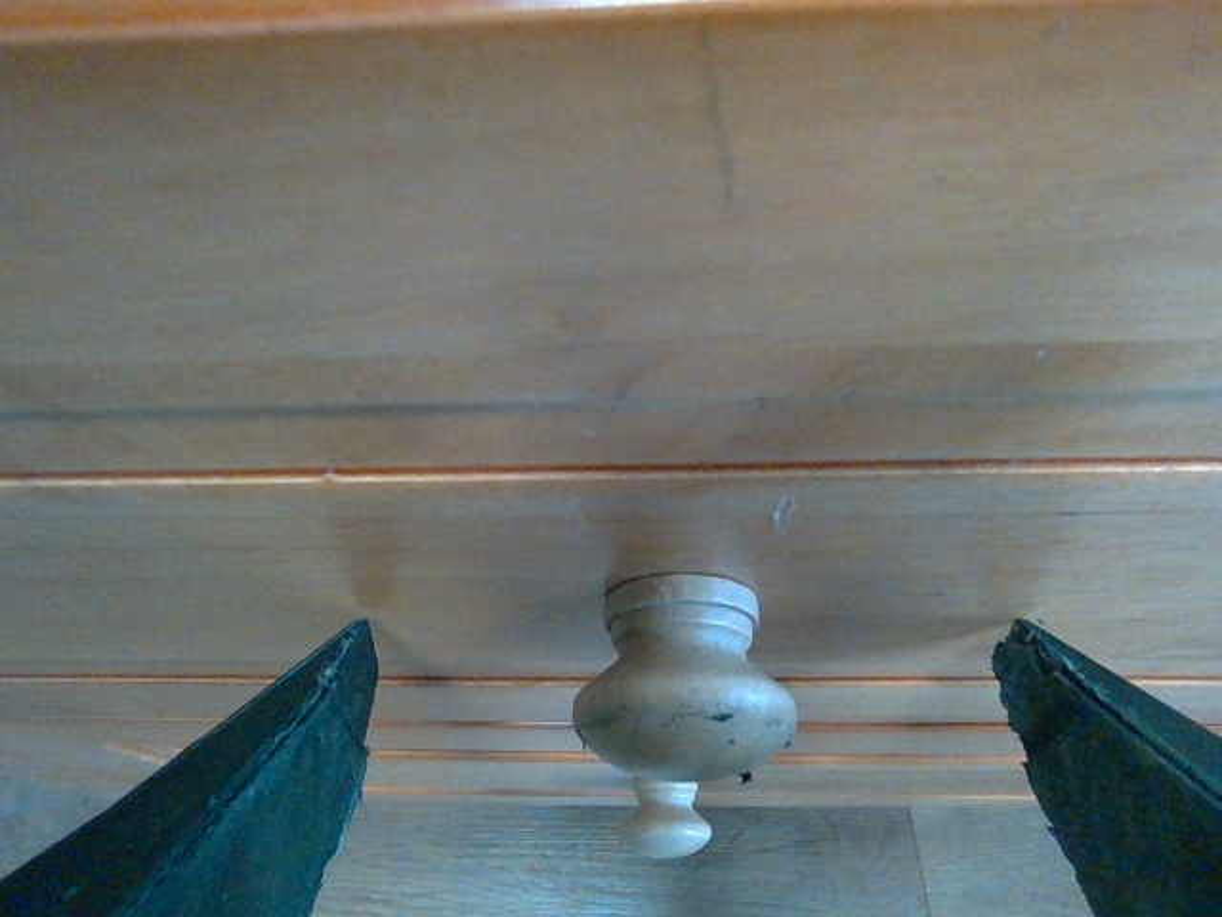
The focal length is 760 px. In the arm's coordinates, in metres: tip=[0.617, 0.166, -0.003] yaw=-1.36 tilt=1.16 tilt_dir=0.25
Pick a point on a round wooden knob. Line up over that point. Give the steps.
Round wooden knob: pixel (684, 698)
Where the gripper would land: (672, 638)
Offset right in the image ≈ 0.001 m
Offset up in the image ≈ -0.016 m
Image right, in the arm's axes = (cos(yaw), sin(yaw)) = (cos(-1.36), sin(-1.36)) = (0.209, -0.978)
Image up, in the arm's axes = (-sin(yaw), cos(yaw)) = (0.978, 0.209)
Move = offset right × image right + offset up × image up = 0.001 × (0.209, -0.978) + (-0.016) × (0.978, 0.209) = (-0.015, -0.004) m
Target = tip + move = (0.617, 0.166) + (-0.015, -0.004) = (0.602, 0.162) m
Distance to move = √((-0.015)² + (-0.004)²) = 0.016 m
Lined up before the move (within 0.02 m)? 0.016 < 0.02, so yes
